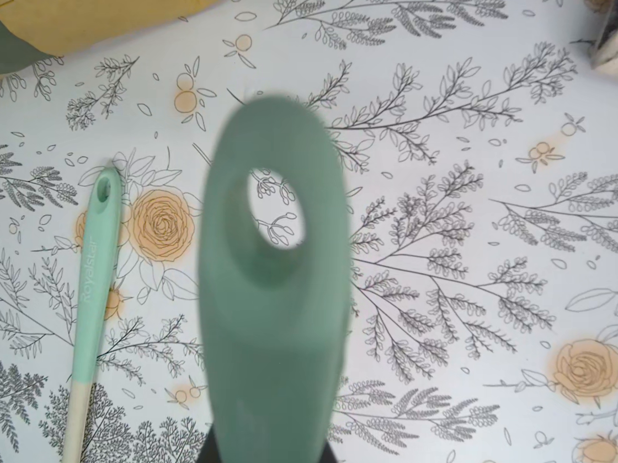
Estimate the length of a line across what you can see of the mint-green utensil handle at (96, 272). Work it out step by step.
True size: about 11.6 cm
Edge pixels: (87, 382), (106, 167)
Size in the image = sqrt((106 - 87)^2 + (382 - 167)^2) = 216 px
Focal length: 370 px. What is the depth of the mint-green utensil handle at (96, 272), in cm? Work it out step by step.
Depth = focal length * true size / size in the image = 370 * 11.6 / 216 = 19.9 cm
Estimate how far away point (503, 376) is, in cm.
18.2
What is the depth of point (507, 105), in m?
0.17
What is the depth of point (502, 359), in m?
0.18
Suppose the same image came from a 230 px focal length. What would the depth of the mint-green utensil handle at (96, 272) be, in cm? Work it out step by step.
Depth = focal length * true size / size in the image = 230 * 11.6 / 216 = 12.4 cm
